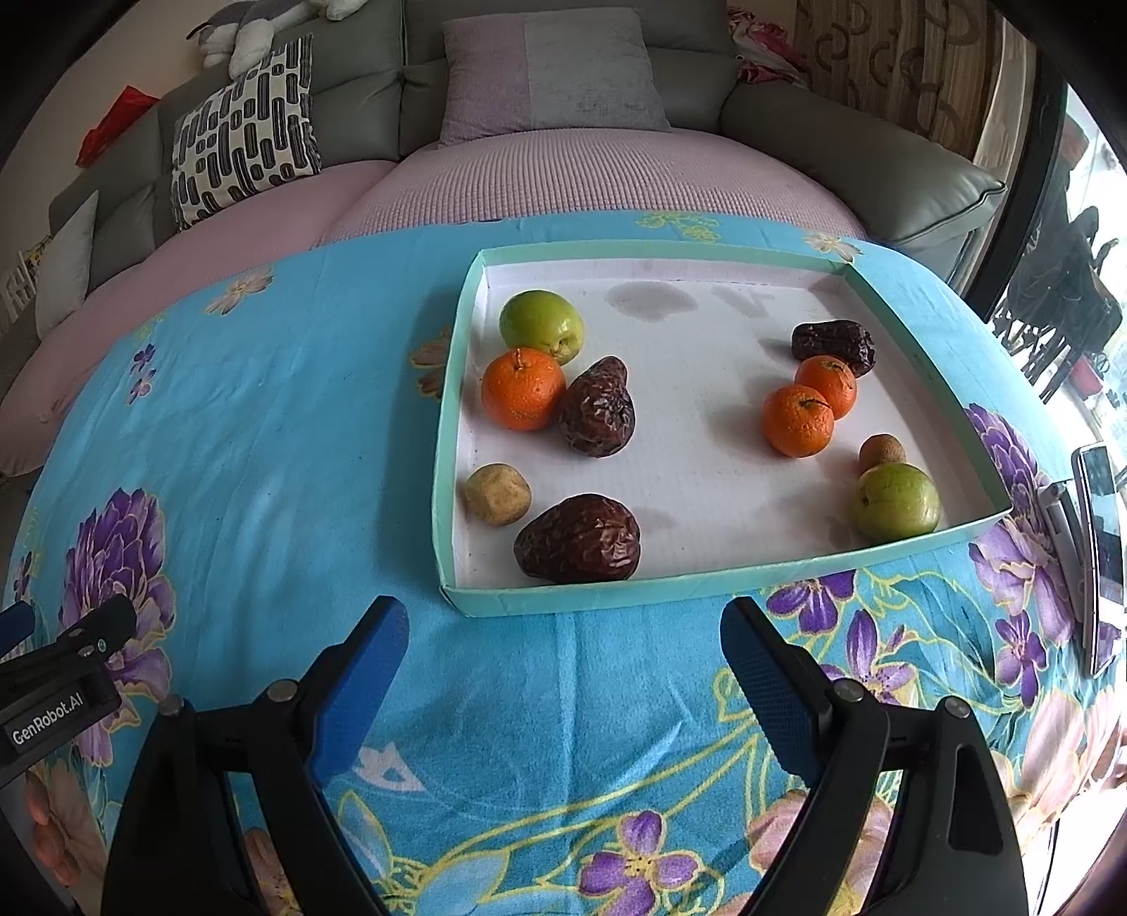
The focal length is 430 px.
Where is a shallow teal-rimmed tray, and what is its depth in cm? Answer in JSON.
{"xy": [634, 583], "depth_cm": 13.4}
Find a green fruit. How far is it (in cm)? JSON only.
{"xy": [895, 501], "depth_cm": 14.2}
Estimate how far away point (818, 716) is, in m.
0.06
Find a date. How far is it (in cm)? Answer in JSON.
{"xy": [833, 347], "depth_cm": 20.8}
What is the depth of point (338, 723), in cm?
6.6
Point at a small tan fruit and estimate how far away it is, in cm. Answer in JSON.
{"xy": [497, 495], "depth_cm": 16.2}
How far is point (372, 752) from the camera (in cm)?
12.6
